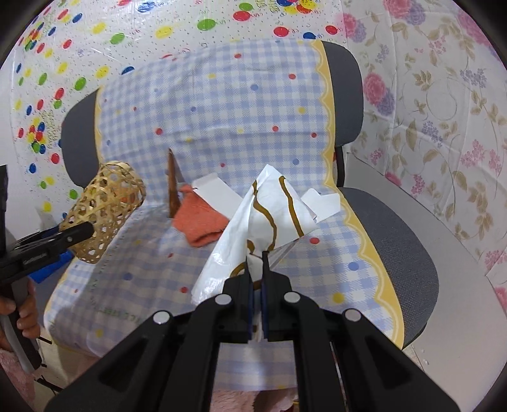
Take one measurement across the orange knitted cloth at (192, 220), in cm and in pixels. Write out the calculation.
Real size ~ 6.5 cm
Endpoints: (182, 232), (208, 203)
Size in pixels = sqrt((208 - 182)**2 + (232 - 203)**2) = 39 px
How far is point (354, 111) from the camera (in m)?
0.339
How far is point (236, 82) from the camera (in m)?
0.333
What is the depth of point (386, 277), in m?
0.196
